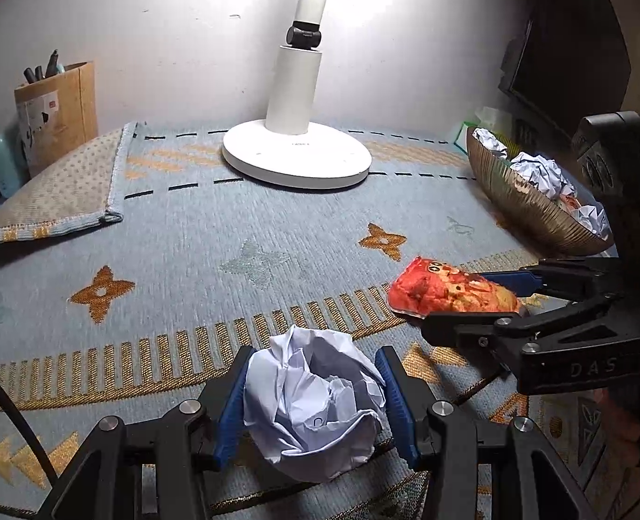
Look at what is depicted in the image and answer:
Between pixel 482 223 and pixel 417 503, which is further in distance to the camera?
pixel 482 223

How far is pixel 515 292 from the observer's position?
0.172 m

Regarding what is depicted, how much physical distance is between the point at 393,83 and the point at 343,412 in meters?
0.472

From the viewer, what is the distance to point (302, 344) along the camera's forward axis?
105 mm

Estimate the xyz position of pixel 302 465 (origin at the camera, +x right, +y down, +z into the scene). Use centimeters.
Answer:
(-0.5, 6.4, 7.4)

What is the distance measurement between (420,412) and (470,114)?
0.633 meters

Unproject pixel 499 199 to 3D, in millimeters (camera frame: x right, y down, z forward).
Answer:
(219, -77, 299)

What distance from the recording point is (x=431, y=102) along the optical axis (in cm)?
44.9

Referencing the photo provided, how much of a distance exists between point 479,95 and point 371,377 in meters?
0.635

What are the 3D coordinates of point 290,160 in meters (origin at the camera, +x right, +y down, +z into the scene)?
(-0.027, -0.093, 0.256)

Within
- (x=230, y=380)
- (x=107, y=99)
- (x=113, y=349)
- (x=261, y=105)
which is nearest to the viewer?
(x=230, y=380)

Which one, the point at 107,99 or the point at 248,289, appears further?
the point at 107,99

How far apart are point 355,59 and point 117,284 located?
0.405m

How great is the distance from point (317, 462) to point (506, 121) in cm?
71.0

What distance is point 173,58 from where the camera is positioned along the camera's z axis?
0.796ft

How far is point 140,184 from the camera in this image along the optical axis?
21.5 centimetres

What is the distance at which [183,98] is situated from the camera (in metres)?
0.285

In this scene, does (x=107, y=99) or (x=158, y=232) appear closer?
(x=158, y=232)

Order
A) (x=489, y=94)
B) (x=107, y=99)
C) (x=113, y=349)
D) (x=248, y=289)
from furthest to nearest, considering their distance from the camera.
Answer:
(x=489, y=94) → (x=107, y=99) → (x=248, y=289) → (x=113, y=349)

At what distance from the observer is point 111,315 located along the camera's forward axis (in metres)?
0.127

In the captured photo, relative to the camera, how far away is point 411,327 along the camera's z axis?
16.6 cm

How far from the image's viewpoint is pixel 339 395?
0.292 feet

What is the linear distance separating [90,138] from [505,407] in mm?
414
